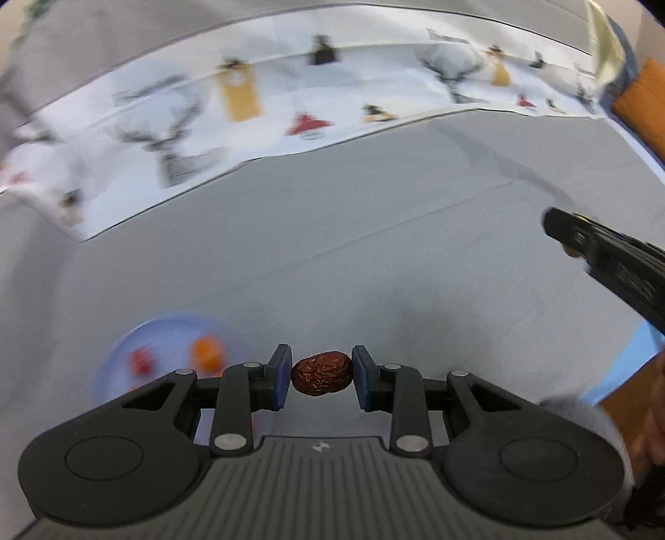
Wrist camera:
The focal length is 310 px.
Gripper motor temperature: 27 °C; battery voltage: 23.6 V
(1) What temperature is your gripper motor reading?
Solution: Your gripper motor is reading 27 °C.
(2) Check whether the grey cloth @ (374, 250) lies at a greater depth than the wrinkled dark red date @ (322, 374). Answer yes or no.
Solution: Yes
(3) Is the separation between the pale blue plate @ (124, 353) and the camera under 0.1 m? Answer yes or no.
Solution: No
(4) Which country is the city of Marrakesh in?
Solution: Morocco
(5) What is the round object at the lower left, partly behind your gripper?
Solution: It is a pale blue plate.
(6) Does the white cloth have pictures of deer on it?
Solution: Yes, there are deer printed on the white cloth.
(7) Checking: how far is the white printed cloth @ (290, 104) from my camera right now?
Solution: Around 0.520 m
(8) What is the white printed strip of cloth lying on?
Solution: The white printed strip is lying on a grey cloth.
